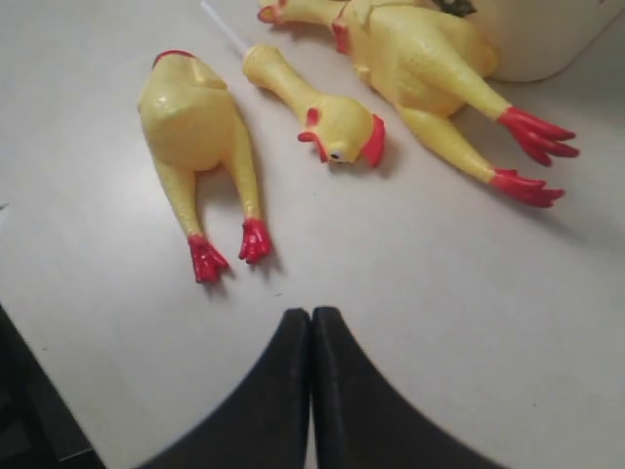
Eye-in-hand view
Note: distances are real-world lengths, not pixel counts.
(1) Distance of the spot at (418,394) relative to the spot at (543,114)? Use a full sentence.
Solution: Taking depth into account, the spot at (543,114) and the spot at (418,394) are 0.240 m apart.
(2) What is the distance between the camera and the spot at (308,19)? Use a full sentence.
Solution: From the viewpoint of this photo, the spot at (308,19) is 0.470 m away.
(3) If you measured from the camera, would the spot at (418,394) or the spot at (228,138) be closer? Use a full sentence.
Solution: Of the spot at (418,394) and the spot at (228,138), the lower depth value goes to the spot at (418,394).
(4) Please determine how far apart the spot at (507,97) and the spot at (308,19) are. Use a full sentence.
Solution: The direct distance between the spot at (507,97) and the spot at (308,19) works out to 0.201 m.
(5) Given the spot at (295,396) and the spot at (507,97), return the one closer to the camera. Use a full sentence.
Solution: Of the spot at (295,396) and the spot at (507,97), the one in front from the camera's view is the spot at (295,396).
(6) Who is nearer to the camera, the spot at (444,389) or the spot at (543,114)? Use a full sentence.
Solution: From the camera's viewpoint, the closer of the spot at (444,389) and the spot at (543,114) is the spot at (444,389).
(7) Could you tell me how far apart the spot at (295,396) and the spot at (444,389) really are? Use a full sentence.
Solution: The direct distance between the spot at (295,396) and the spot at (444,389) works out to 0.256 m.
